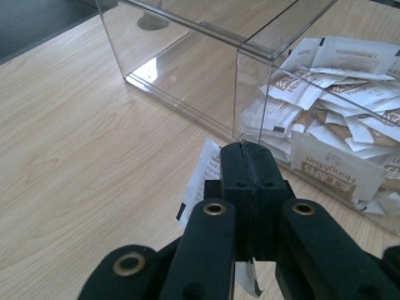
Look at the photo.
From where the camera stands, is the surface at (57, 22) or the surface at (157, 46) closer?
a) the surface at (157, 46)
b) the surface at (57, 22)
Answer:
a
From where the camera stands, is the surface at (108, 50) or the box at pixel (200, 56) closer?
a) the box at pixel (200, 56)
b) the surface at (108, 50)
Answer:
a
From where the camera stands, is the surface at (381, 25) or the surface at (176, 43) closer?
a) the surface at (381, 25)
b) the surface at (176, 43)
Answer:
b
